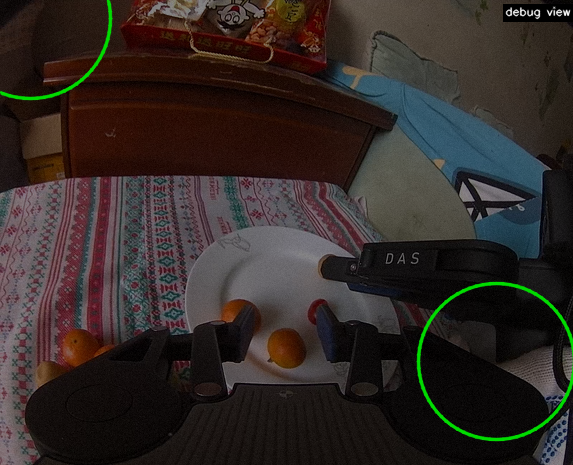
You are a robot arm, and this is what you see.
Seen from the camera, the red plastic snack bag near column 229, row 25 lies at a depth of 33.8 cm.
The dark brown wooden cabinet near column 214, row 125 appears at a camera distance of 29.6 cm.
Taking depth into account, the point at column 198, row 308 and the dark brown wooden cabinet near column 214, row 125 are 22.2 cm apart.
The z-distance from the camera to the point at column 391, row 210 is 38.8 cm.
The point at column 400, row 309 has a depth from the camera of 27.5 cm.
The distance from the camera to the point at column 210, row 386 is 6.1 cm.
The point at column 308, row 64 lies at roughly 43.9 cm from the camera.
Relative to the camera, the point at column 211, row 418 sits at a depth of 4.7 cm.
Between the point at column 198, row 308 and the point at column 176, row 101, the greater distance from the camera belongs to the point at column 176, row 101.
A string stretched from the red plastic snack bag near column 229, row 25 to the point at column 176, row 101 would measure 23.6 cm.
